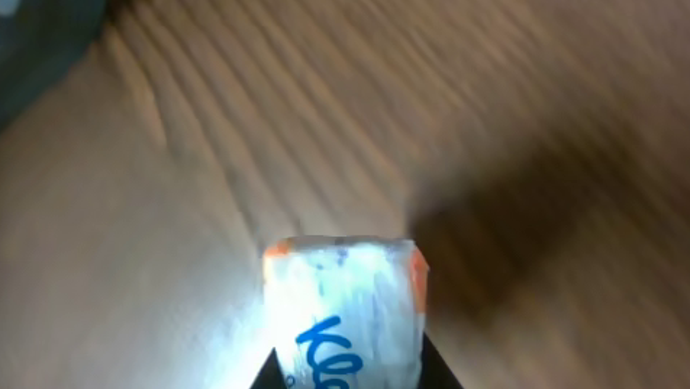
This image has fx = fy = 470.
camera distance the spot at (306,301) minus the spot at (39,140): -151 mm
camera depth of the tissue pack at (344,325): 67 mm
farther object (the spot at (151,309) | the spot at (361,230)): the spot at (151,309)
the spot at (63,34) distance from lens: 197 mm
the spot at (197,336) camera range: 189 mm
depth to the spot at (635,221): 144 mm
